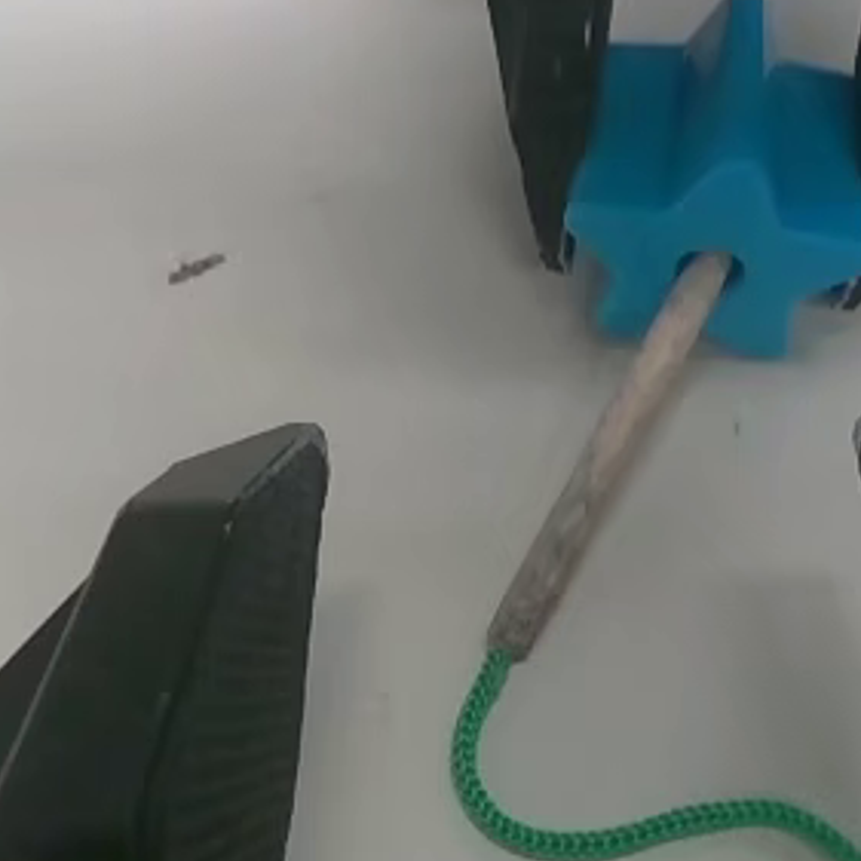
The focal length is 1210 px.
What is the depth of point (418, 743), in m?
0.11
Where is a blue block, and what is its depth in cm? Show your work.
Position in the image: (718, 212)
Opposite edges: (567, 199), (859, 159)
Size in pixels = sqrt((859 - 567)**2 + (199 - 159)**2) = 295 px
Real size ~ 3.0 cm
Depth = focal length * real size / size in pixels = 1210 * 3.0 / 295 = 12.3 cm
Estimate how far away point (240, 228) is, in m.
0.15
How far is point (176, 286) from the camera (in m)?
0.14
